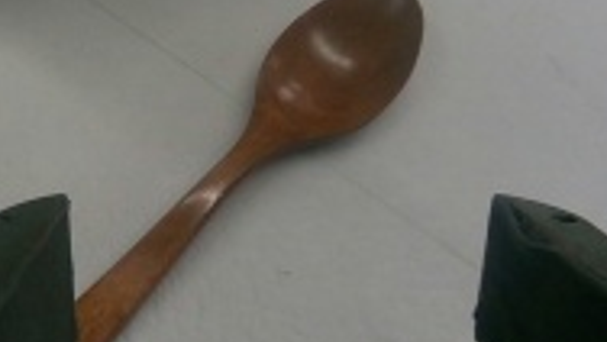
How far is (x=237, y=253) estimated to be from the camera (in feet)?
0.650

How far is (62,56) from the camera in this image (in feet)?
0.737

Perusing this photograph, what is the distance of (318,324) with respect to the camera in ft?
0.627

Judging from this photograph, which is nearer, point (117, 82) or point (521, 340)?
point (521, 340)

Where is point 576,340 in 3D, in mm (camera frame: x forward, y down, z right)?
(83, 19, 30)

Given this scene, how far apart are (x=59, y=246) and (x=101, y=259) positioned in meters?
0.104

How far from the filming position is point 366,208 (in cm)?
21.2

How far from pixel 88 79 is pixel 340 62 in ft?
0.263

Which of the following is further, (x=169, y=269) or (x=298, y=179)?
(x=298, y=179)

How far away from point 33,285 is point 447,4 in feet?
0.696

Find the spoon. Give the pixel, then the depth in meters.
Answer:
(292,91), 0.214 meters

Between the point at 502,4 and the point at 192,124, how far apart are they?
4.88 inches

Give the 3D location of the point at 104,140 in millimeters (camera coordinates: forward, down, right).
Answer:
(211, -9, -61)

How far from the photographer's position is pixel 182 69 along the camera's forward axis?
0.229 m

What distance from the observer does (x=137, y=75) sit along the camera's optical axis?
225 mm

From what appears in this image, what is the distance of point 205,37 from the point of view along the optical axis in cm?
23.8

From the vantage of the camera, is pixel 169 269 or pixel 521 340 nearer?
pixel 521 340

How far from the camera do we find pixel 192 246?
19.7 centimetres
